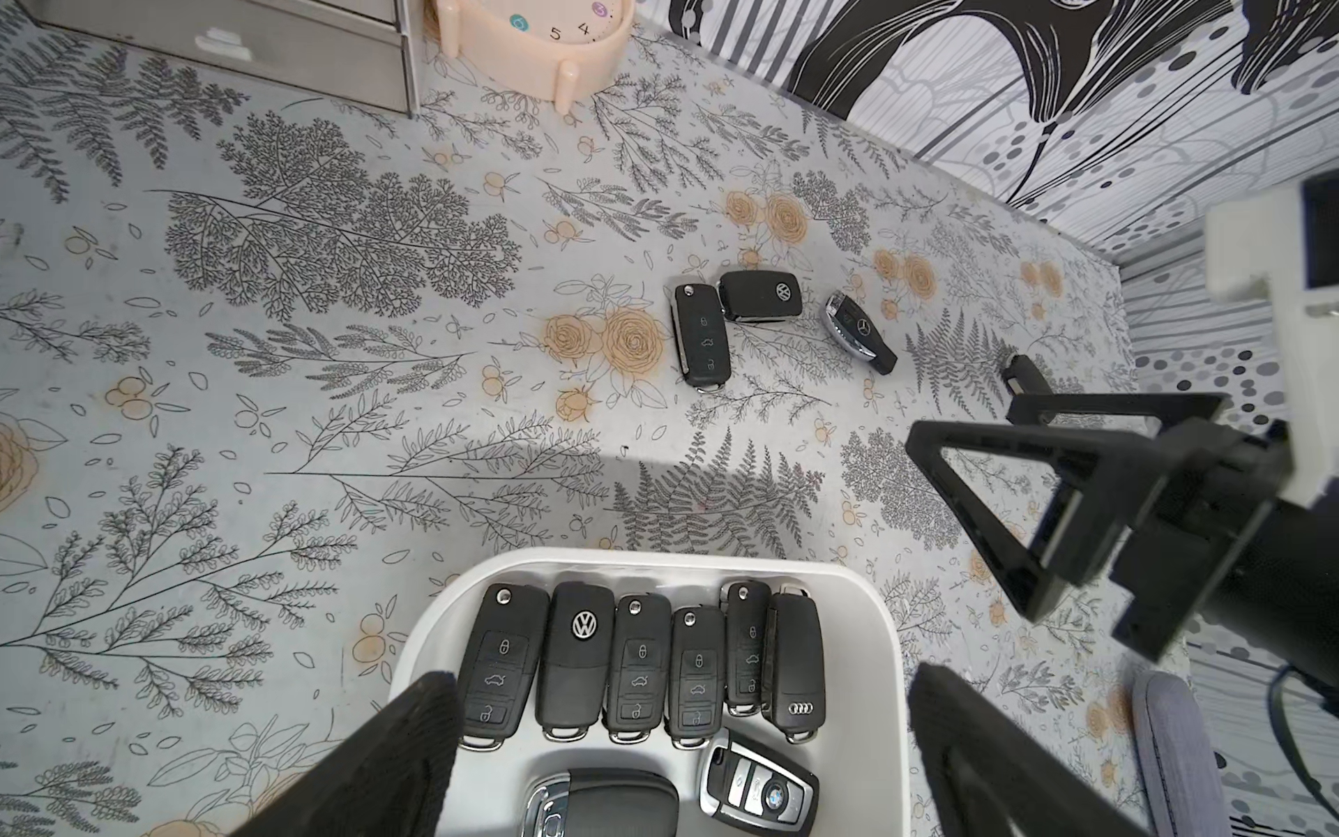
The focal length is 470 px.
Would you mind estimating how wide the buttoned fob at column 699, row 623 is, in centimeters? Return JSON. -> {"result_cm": 3.0}
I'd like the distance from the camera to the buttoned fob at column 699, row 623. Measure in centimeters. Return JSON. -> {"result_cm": 26.7}
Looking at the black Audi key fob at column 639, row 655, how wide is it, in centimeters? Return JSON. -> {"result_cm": 3.2}
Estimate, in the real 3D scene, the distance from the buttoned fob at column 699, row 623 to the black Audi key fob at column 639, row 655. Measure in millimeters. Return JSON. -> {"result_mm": 38}
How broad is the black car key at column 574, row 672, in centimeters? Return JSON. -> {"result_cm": 3.3}
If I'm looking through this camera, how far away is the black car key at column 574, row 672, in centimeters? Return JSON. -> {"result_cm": 23.6}
